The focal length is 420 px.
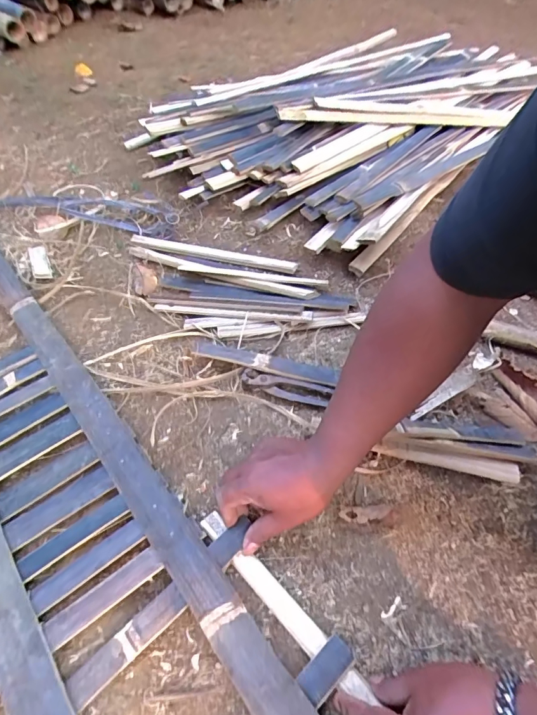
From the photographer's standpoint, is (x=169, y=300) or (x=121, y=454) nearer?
(x=121, y=454)

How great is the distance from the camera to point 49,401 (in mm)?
557

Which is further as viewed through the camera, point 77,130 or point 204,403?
point 77,130

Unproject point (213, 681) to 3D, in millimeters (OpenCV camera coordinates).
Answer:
(-50, 298, 389)

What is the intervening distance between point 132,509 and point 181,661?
0.15 metres

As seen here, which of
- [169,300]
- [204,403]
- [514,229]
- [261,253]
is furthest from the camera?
[261,253]

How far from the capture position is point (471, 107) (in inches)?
39.94

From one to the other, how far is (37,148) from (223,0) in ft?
4.58

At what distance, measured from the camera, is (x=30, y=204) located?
0.84 metres

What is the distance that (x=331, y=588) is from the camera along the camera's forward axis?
0.43m

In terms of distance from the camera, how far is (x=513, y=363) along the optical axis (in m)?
0.60

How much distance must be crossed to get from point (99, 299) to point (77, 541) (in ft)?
1.23

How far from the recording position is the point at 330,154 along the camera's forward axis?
0.80m

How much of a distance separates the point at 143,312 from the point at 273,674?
1.659 feet

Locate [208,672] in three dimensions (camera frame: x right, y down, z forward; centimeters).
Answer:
(-5.6, 29.2, 39.3)

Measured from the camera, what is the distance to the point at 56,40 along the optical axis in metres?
1.64

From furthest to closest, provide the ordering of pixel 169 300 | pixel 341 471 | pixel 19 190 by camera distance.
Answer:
1. pixel 19 190
2. pixel 169 300
3. pixel 341 471

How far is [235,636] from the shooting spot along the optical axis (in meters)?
0.38

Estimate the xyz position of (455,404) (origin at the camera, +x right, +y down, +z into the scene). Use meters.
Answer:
(0.244, 0.062, 0.552)

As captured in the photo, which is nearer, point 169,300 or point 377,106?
point 169,300

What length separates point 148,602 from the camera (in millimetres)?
428

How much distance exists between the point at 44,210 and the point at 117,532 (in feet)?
2.22

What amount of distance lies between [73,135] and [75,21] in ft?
3.30
